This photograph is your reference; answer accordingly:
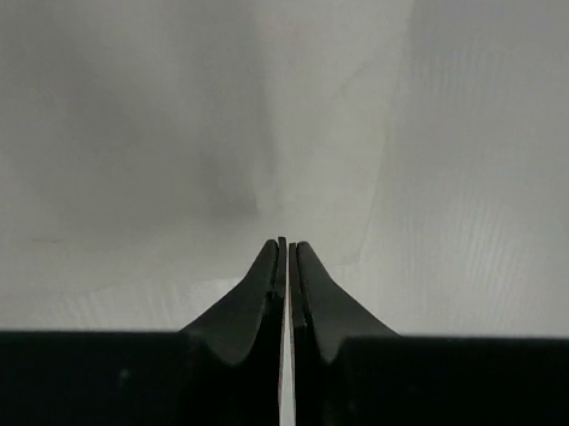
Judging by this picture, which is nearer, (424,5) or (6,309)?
(424,5)

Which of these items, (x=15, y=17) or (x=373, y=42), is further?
(x=373, y=42)

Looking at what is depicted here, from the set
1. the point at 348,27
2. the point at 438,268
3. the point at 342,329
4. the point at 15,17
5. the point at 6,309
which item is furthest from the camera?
the point at 438,268

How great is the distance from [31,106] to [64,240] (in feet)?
0.148

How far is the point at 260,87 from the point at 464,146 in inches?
3.24

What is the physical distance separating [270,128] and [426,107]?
55 millimetres

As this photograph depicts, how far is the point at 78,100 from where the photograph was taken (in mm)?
130

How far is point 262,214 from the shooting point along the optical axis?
0.167 metres

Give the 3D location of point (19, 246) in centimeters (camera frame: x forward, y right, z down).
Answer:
(15.0, -8.3, 1.0)

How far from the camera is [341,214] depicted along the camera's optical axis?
0.176 meters

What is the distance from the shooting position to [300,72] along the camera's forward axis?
0.141 meters

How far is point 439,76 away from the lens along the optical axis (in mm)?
154

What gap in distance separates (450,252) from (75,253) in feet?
0.488

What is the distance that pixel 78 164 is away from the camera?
0.459ft

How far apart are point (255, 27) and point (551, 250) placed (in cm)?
17.9

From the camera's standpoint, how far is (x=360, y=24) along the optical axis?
13.8 centimetres

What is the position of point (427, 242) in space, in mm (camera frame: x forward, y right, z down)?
(197, 60, 12)

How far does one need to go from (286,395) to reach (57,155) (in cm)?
9.2

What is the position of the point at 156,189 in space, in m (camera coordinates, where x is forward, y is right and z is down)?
(0.151, -0.040, -0.008)

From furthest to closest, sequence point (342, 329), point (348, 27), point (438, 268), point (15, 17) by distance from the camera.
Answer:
1. point (438, 268)
2. point (348, 27)
3. point (15, 17)
4. point (342, 329)

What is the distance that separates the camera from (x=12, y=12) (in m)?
0.114

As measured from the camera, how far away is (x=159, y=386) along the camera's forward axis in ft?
0.106
